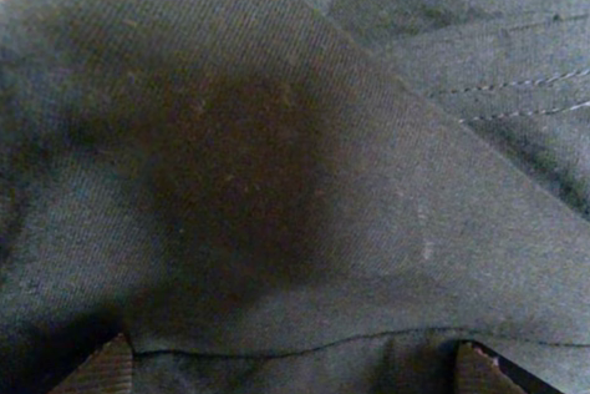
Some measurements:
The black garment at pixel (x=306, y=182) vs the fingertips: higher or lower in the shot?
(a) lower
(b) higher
(b)

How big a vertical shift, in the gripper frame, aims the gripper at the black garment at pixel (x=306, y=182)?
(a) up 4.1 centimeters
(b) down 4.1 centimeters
(a)

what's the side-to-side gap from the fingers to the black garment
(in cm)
right 0.3 centimeters

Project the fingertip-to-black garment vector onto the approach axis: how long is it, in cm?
0.8 centimeters

